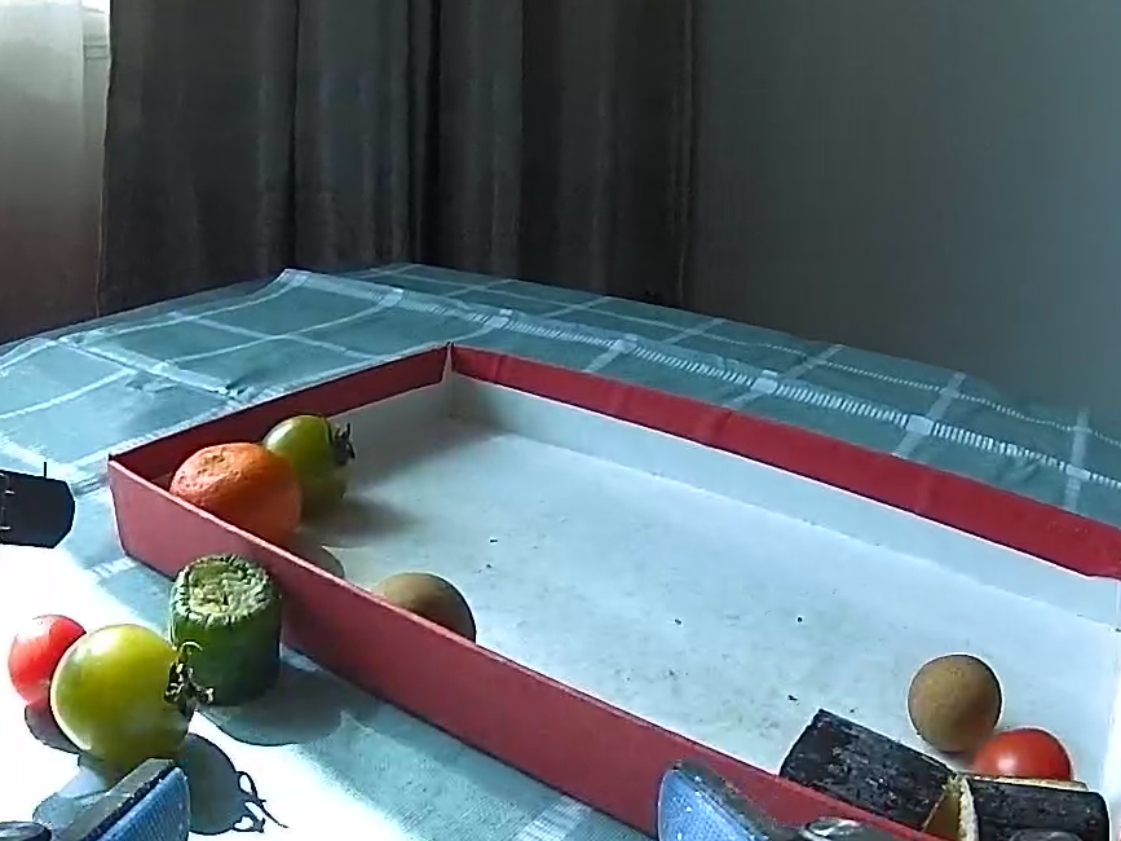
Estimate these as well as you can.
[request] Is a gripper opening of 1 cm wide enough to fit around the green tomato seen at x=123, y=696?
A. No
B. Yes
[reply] A
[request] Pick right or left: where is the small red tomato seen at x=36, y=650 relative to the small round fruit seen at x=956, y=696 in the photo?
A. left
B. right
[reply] A
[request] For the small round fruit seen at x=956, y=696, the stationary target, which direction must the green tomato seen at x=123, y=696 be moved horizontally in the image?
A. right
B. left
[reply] A
